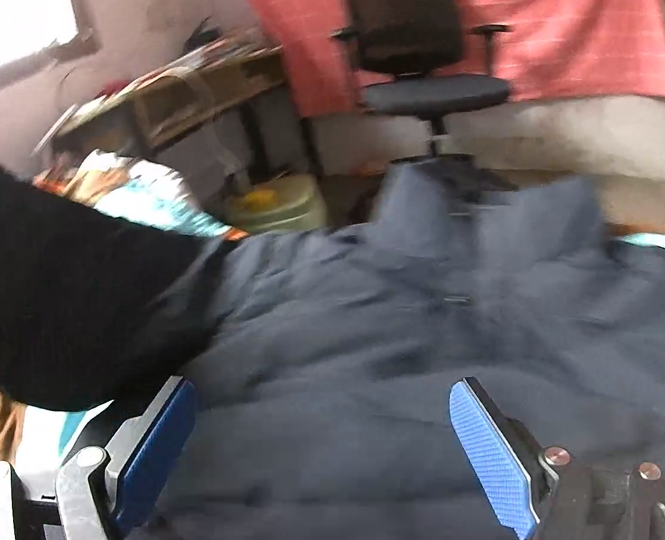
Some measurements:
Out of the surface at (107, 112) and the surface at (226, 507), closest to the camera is the surface at (226, 507).
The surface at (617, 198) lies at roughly 1.22 meters from the camera.
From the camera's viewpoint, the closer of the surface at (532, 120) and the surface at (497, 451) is the surface at (497, 451).
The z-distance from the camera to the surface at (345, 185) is 1.72 meters.
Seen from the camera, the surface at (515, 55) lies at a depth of 1.21 meters.
